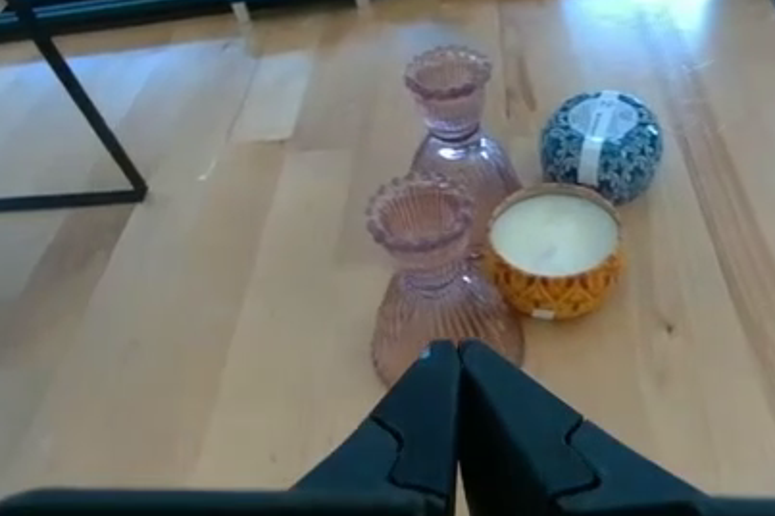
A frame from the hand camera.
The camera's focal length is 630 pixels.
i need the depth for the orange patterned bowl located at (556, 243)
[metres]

Around 0.276 metres

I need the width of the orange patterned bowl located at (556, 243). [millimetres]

Around 57 millimetres

